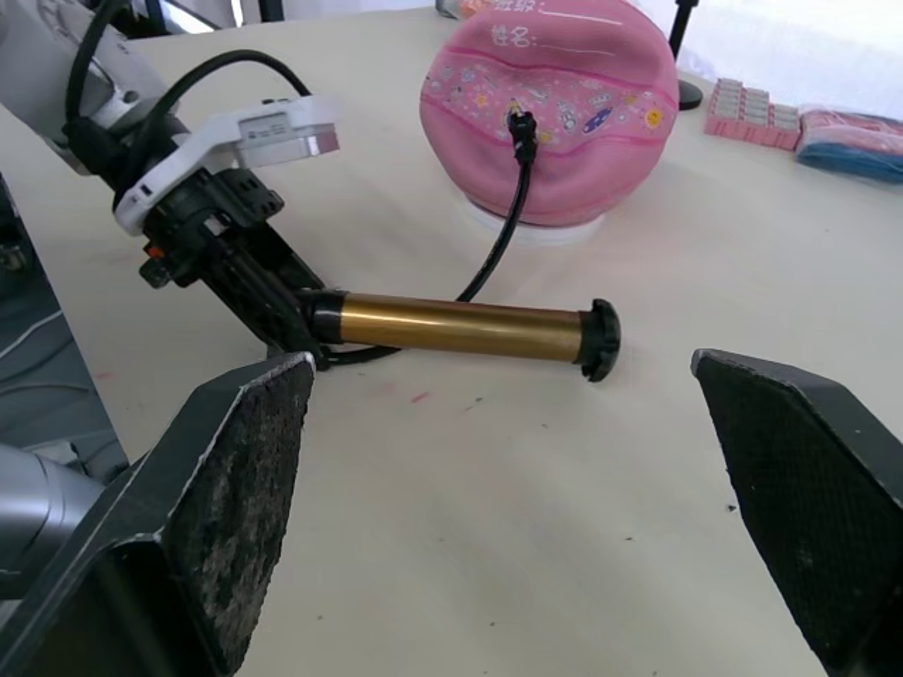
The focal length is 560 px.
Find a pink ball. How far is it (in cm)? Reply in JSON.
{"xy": [587, 64], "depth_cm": 36.0}
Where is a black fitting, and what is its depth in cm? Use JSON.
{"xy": [600, 325], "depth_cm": 29.7}
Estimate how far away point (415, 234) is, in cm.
39.2
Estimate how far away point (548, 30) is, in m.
0.357
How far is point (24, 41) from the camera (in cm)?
22.9
